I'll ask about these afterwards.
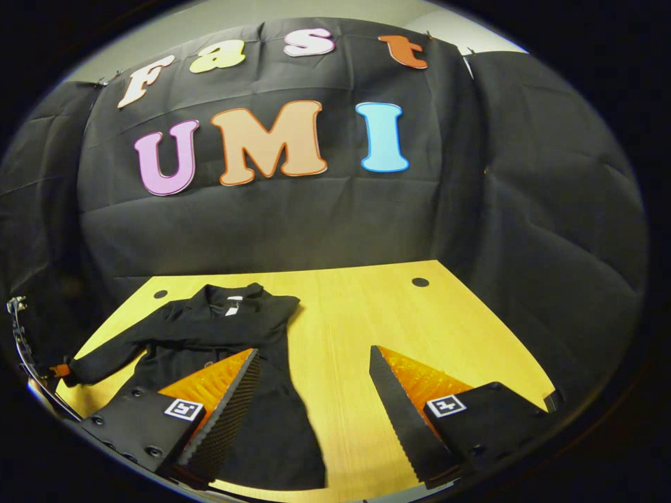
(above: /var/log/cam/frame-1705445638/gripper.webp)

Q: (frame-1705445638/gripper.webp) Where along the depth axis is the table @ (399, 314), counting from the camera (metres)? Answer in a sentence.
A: I'd say 0.524 m.
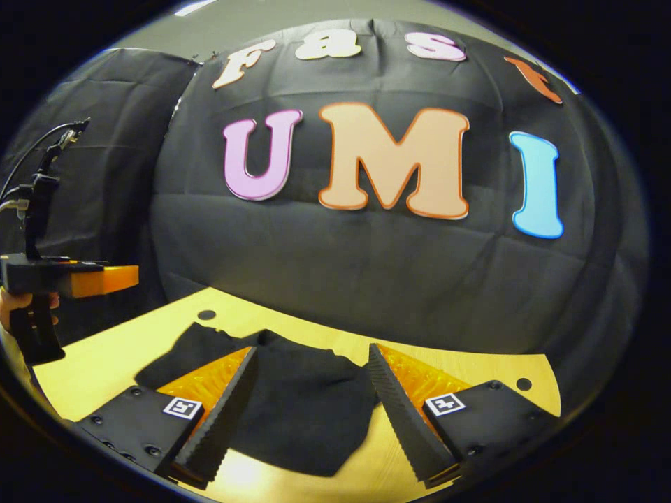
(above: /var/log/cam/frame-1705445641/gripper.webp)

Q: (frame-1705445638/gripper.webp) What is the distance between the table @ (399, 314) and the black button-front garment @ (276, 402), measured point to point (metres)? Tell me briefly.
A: Looks like 0.361 m.
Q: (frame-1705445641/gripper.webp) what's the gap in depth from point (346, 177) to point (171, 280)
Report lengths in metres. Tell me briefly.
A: Looks like 0.245 m.
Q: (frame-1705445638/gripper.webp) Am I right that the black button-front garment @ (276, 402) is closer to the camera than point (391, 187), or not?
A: Yes
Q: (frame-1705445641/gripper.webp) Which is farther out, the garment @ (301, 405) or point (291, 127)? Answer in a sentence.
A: The farther one is point (291, 127).
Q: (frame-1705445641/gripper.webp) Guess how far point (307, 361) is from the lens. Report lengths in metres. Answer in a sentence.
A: I'd estimate 0.376 m.
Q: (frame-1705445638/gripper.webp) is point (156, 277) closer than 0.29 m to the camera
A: No
